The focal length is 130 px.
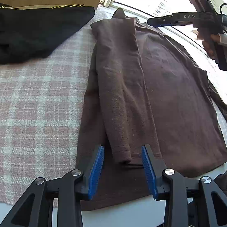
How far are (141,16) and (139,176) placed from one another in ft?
2.256

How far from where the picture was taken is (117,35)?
0.811 ft

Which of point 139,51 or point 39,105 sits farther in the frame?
point 139,51

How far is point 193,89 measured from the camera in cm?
32.9

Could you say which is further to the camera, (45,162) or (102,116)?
(102,116)

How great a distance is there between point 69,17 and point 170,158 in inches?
15.06

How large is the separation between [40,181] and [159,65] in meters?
0.342

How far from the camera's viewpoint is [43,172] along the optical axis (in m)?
0.123

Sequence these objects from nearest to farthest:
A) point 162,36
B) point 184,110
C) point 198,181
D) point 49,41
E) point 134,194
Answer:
point 198,181
point 134,194
point 49,41
point 184,110
point 162,36

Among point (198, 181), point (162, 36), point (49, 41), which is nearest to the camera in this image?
point (198, 181)

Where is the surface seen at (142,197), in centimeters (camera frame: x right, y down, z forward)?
(4.0, 12.3, 15.1)

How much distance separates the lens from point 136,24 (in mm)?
386

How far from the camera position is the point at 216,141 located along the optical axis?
268mm

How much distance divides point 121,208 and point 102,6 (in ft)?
2.174

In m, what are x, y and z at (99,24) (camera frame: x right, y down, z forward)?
(-0.040, -0.222, 0.258)

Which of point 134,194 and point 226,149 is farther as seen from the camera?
point 226,149

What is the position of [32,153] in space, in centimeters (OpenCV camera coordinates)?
(-10.2, 4.9, 12.8)

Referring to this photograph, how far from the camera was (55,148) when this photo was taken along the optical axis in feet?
0.467

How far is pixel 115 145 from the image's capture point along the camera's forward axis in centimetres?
14.9

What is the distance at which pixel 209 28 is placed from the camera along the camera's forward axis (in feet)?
0.526

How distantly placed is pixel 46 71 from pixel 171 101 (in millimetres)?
255

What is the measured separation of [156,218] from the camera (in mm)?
139

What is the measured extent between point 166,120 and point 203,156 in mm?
135
